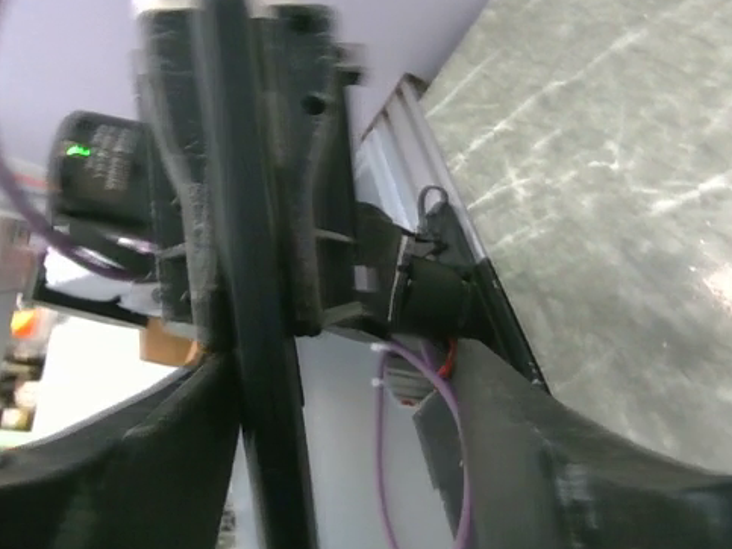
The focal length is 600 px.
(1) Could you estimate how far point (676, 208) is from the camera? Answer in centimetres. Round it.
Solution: 34cm.
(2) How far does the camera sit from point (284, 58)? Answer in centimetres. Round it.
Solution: 18cm.
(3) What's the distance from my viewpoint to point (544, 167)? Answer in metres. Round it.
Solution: 0.44m.
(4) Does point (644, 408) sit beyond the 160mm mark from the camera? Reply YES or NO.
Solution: YES.
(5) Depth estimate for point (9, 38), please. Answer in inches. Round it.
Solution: 22in.
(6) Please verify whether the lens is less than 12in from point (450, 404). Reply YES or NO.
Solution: NO.
